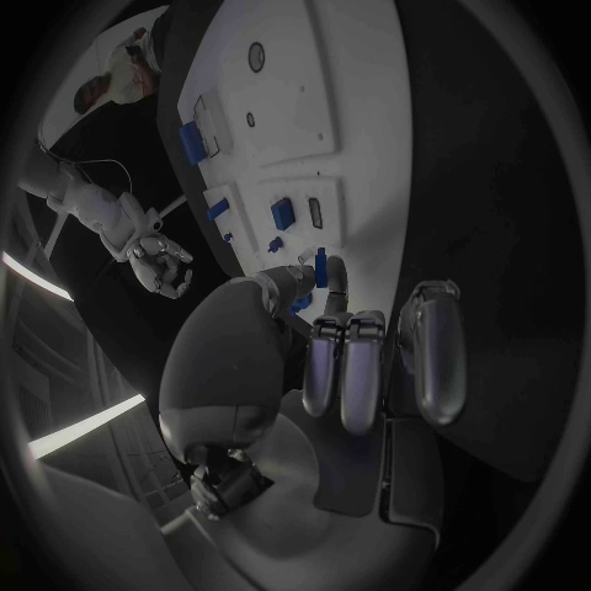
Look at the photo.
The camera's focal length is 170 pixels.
(1) Could you estimate how far the point at (248, 175) is from the camera in cm? Digits only.
Solution: 19.5
(2) What is the depth value of the point at (174, 197) in cm? Digits only.
Solution: 100.9
(3) From the camera's point of view, which is nearer: the point at (198, 207) or the point at (312, 256)?
Solution: point at (312, 256)
